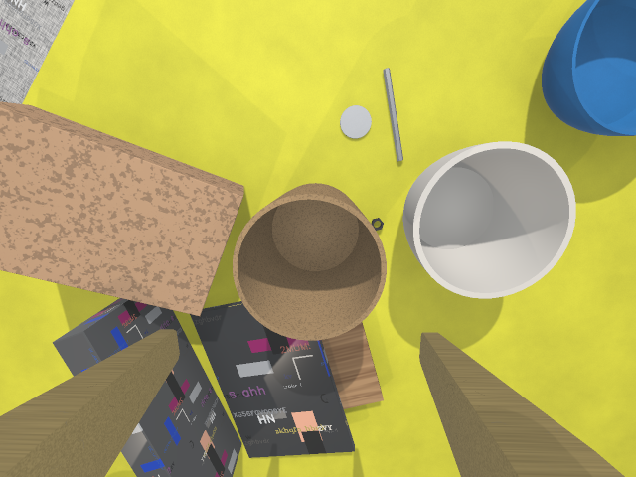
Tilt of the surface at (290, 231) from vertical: 90 deg
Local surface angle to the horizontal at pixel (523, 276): 88 deg
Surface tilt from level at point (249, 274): 90 deg
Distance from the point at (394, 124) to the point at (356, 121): 3cm
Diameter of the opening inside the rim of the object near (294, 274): 8cm
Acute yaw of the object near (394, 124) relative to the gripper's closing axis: 78 deg
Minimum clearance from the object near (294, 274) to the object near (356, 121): 4cm
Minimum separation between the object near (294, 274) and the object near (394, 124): 5cm
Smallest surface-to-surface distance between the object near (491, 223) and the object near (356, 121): 6cm
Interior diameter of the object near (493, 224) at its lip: 9cm
